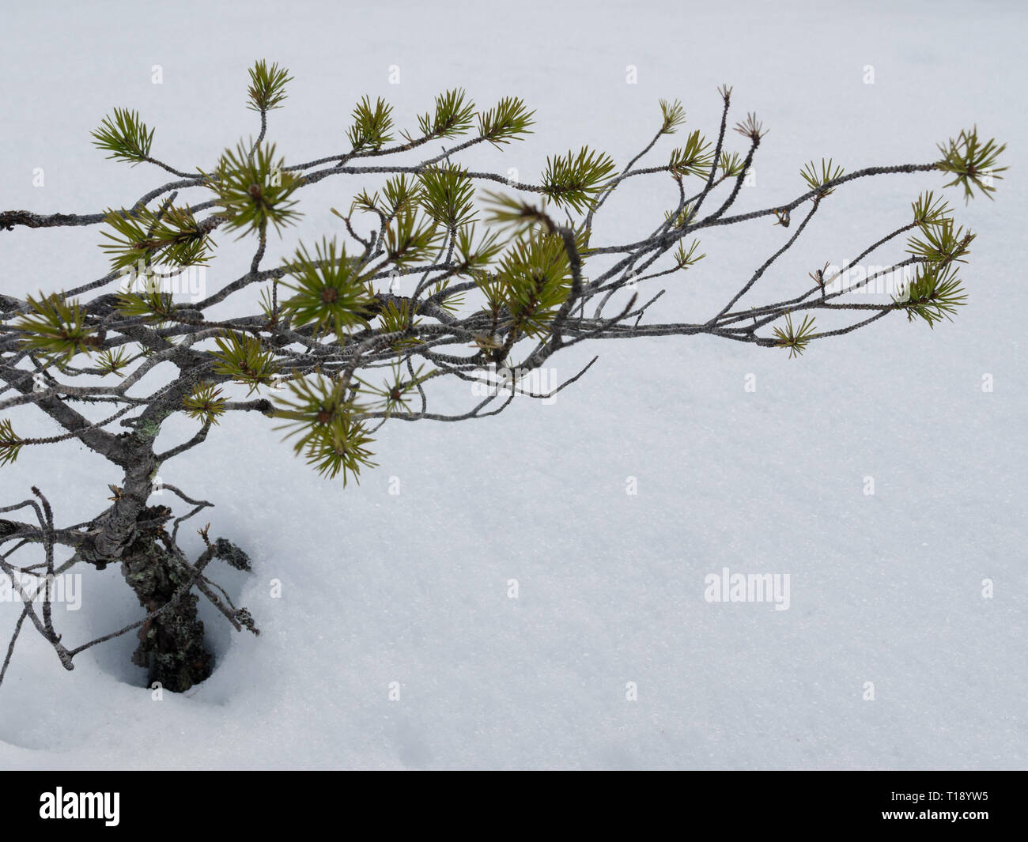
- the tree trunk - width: 5.5 cm.
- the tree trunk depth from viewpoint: 81.0 cm.
